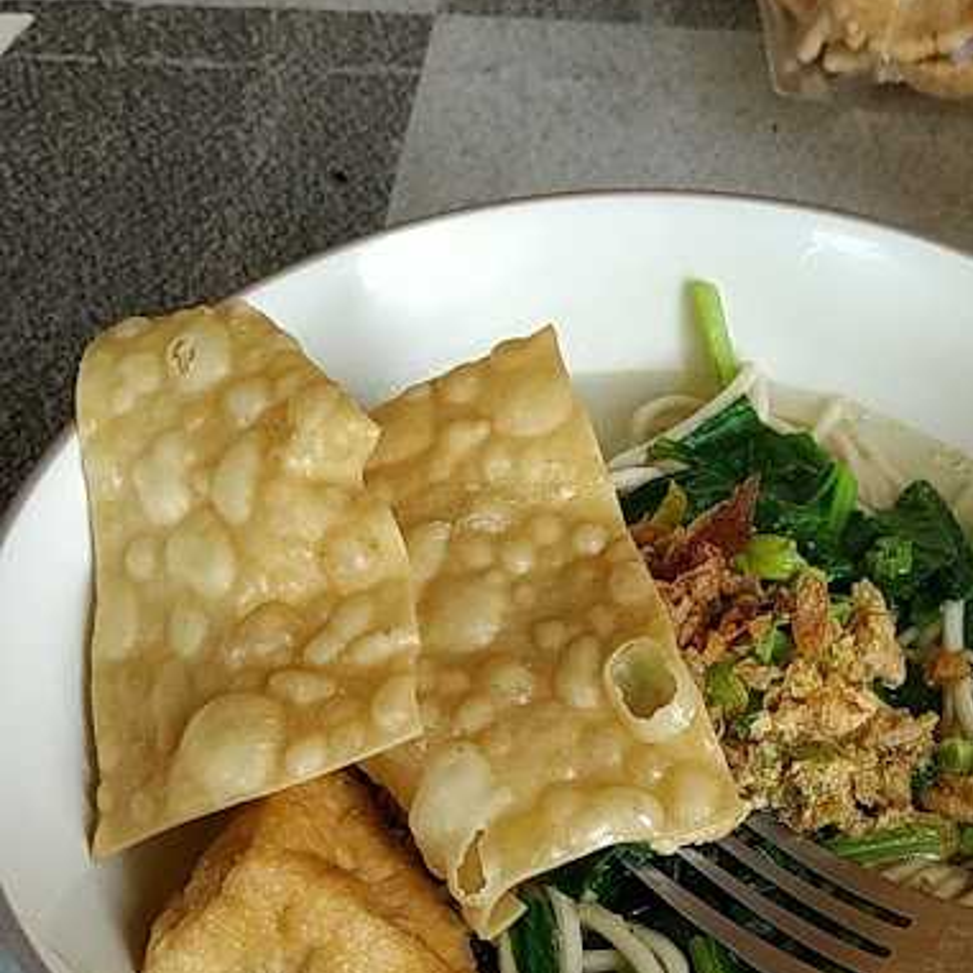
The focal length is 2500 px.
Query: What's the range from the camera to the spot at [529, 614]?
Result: around 40.6 centimeters
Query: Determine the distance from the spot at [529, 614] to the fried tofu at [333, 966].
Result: around 6.7 centimeters
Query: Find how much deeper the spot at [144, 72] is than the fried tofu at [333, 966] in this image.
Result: around 21.1 centimeters
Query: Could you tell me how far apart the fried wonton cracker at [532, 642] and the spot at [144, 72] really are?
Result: around 26.4 centimeters
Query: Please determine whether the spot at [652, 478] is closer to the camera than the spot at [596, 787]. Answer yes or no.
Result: no
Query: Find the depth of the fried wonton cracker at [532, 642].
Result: around 40.2 centimeters
